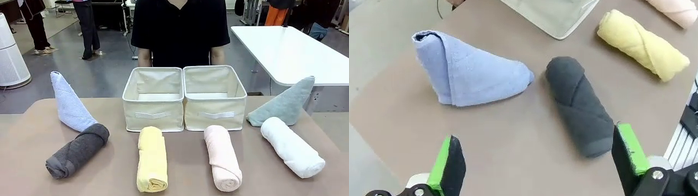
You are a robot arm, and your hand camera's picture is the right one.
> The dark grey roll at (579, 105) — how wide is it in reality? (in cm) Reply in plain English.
8.1 cm, roughly.
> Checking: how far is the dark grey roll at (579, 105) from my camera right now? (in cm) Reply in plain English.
Maybe 49.7 cm.
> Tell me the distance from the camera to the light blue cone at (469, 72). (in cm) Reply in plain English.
I'd say 45.2 cm.
